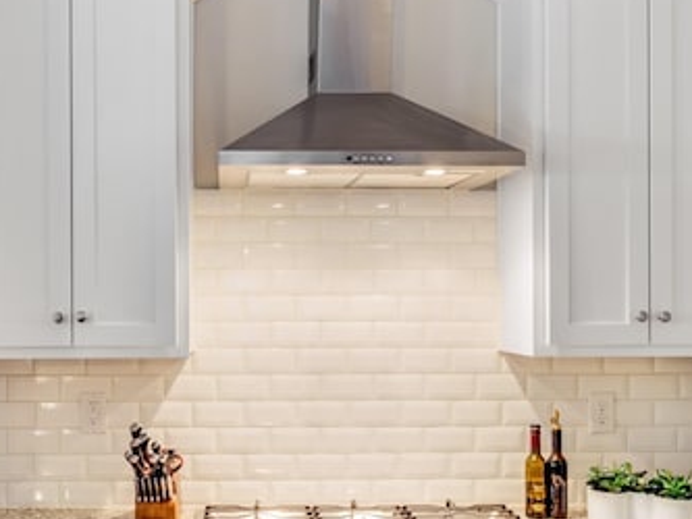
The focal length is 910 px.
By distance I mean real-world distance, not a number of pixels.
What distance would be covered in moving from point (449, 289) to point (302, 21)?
0.93 m

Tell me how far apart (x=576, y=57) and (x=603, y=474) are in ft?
3.87

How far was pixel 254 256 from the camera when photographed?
9.02ft

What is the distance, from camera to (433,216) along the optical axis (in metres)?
2.83

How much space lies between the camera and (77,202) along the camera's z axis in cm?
237

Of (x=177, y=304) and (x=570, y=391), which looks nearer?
(x=177, y=304)

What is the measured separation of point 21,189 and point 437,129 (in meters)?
1.10

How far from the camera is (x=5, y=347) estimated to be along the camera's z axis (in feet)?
7.70

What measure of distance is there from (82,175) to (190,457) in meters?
0.91

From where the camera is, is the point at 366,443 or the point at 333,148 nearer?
the point at 333,148

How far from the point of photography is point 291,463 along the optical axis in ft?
8.98

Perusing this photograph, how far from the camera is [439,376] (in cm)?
281

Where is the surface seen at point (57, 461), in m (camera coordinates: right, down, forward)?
(-0.87, 0.61, 2.66)

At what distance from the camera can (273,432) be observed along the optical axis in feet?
8.98

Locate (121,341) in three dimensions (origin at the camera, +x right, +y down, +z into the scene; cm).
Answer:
(-60, 22, 237)

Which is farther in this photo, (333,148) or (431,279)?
(431,279)

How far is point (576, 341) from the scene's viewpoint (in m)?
2.51

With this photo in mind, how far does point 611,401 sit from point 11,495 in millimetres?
1847

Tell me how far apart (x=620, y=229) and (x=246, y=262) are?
3.46 ft

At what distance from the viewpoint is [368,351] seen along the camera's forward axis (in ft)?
9.14

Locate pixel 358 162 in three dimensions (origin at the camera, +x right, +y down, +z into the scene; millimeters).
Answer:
(27, -234, 2261)
